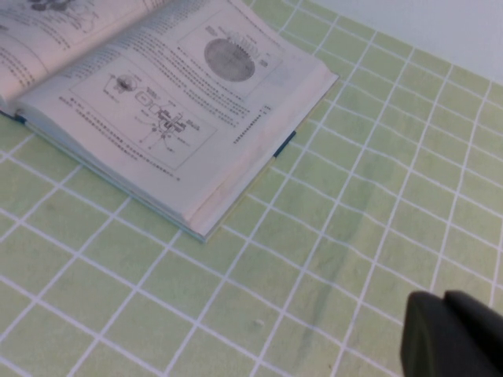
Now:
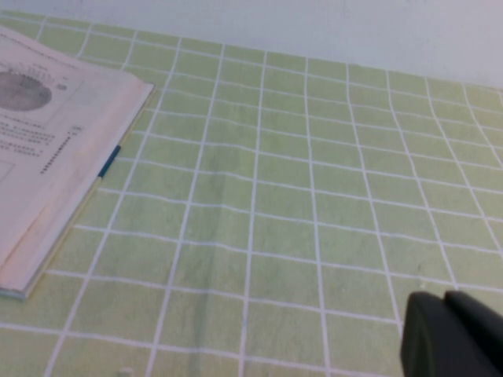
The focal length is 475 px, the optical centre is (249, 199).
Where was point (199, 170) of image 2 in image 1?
[353, 172]
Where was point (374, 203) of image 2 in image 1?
[501, 254]
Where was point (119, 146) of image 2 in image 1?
[294, 132]
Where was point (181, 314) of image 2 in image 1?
[307, 295]
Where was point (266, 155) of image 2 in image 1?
[417, 176]
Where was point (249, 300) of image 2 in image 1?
[362, 303]
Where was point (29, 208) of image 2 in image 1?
[220, 171]
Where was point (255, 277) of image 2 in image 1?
[373, 286]
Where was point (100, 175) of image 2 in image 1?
[274, 155]
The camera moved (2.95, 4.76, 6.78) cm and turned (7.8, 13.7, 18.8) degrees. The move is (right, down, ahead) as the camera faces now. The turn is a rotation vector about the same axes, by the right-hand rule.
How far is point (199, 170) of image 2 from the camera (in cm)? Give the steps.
Same point in image 1: (353, 172)
Lens distortion: small
Corrected for the turn = (353, 172) rotated by (-7.8, -13.7, -18.8) degrees = (236, 223)
Disparity in y = 223 - 170 = 53 px
Pixels from centre = 223 - 199 = 24 px
Depth = (focal length * move down - pixels from centre * move ahead) / disparity = (475 * 4.76 - 24 * 6.78) / 53 = (2261 - 162.72) / 53 = 2098.28 / 53 = 39.6 cm
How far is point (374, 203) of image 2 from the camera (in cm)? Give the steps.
Same point in image 1: (501, 254)
Lens distortion: small
Corrected for the turn = (501, 254) rotated by (-7.8, -13.7, -18.8) degrees = (387, 251)
Disparity in y = 251 - 203 = 48 px
Pixels from centre = 251 - 199 = 52 px
Depth = (focal length * move down - pixels from centre * move ahead) / disparity = (475 * 4.76 - 52 * 6.78) / 48 = (2261 - 352.56) / 48 = 1908.44 / 48 = 39.8 cm
